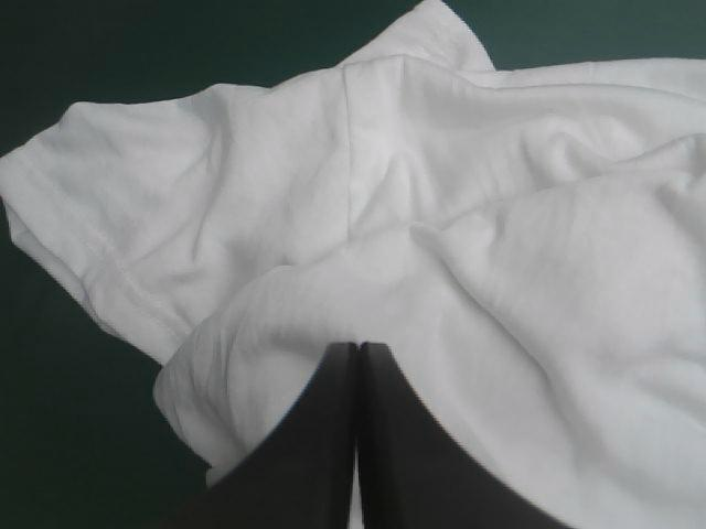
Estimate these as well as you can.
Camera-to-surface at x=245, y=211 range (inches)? The camera is 8.0 inches from the surface at x=245, y=211.
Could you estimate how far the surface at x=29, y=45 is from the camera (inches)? Its depth is about 9.5 inches.
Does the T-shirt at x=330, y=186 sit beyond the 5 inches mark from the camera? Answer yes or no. yes
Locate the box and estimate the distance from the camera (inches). I don't see the box anywhere in the frame.
